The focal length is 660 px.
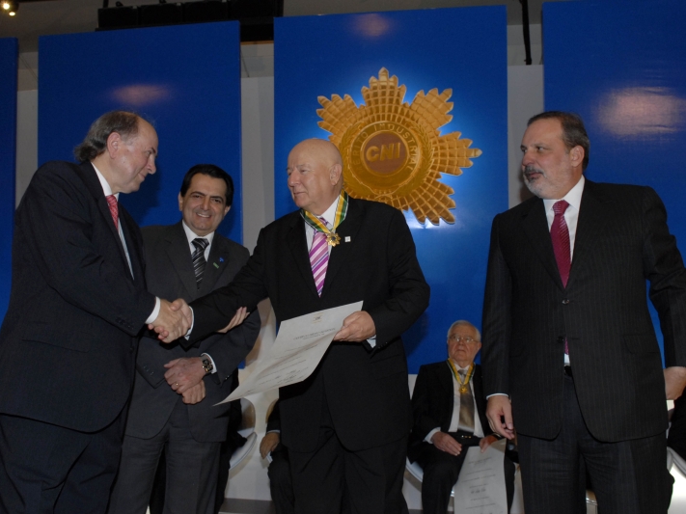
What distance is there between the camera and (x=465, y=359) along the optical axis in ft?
15.1

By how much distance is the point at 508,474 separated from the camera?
4213mm

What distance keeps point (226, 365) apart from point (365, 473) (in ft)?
3.12

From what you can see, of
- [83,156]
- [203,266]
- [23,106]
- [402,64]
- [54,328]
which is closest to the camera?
[54,328]

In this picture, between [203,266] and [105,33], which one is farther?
[105,33]

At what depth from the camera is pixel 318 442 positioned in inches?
101

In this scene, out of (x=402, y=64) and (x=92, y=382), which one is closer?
(x=92, y=382)

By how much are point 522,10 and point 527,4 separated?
152 millimetres

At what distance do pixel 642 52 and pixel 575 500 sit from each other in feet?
11.3

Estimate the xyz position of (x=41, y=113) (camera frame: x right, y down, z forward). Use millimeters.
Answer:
(-2397, -1141, 5180)

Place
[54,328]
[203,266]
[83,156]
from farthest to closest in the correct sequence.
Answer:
[203,266], [83,156], [54,328]

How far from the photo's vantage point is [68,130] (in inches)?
202

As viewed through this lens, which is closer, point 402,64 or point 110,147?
point 110,147

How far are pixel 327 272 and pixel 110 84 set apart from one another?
134 inches

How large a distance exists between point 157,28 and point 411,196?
2427 mm

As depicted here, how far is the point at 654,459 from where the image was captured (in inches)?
93.9

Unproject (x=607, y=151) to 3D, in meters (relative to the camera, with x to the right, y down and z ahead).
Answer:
(1.85, -0.73, 4.64)

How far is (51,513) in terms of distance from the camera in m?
2.25

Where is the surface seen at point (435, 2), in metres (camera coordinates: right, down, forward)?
(0.91, -2.52, 6.53)

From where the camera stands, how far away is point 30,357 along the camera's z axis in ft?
7.35

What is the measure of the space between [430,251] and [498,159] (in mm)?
812

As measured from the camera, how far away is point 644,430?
237 centimetres

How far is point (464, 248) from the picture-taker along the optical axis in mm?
4764
